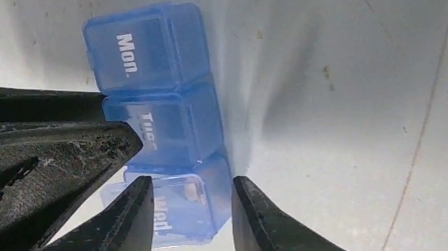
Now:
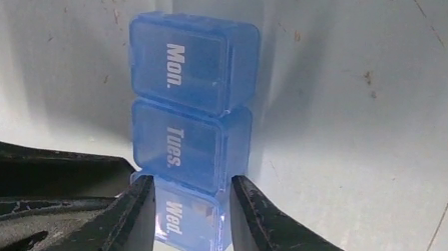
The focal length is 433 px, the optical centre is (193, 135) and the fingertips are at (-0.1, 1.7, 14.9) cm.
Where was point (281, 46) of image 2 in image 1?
[245, 43]
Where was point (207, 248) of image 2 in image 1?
[192, 232]
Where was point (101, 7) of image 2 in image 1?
[80, 11]
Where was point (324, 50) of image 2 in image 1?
[285, 47]
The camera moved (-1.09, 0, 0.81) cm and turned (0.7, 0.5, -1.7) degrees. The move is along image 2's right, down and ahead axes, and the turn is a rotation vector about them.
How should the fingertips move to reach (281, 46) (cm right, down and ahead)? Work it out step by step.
Match in image 1: (245, 43)
Lens distortion: small
With the camera's turn undone = (245, 43) rotated by (-0.7, -0.5, 1.7) degrees = (244, 50)
Disparity in x = 244 - 281 = -37 px
Pixels from centre = 244 - 193 = 51 px
Depth = (focal length * move right - pixels from centre * move ahead) / disparity = (433 * (-1.09) - 51 * 0.81) / (-37) = (-471.97 - 41.31) / (-37) = -513.28 / (-37) = 13.9 cm
Right of the camera = (x - centre x) * depth / focal length = (281 - 193) * 13.9 / 433 = 2.8 cm
Down from the camera = (y - centre y) * depth / focal length = (46 - 135) * 13.9 / 433 = -2.9 cm
Offset = (right, down, depth) - fingertips = (2.8, -2.9, 13.9) - (-0.1, 1.7, 14.9) = (2.9, -4.6, -1.0) cm
Between the fingers? no
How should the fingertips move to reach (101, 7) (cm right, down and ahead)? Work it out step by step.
Match in image 1: (80, 11)
Lens distortion: small
With the camera's turn undone = (80, 11) rotated by (-0.7, -0.5, 1.7) degrees = (80, 13)
Disparity in x = 80 - 101 = -21 px
Pixels from centre = 80 - 193 = -113 px
Depth = (focal length * move right - pixels from centre * move ahead) / disparity = (433 * (-1.09) - (-113) * 0.81) / (-21) = (-471.97 - (-91.53)) / (-21) = -380.44 / (-21) = 18.1 cm
Right of the camera = (x - centre x) * depth / focal length = (101 - 193) * 18.1 / 433 = -3.8 cm
Down from the camera = (y - centre y) * depth / focal length = (7 - 135) * 18.1 / 433 = -5.4 cm
Offset = (right, down, depth) - fingertips = (-3.8, -5.4, 18.1) - (-0.1, 1.7, 14.9) = (-3.7, -7.1, 3.2) cm
Between the fingers? no
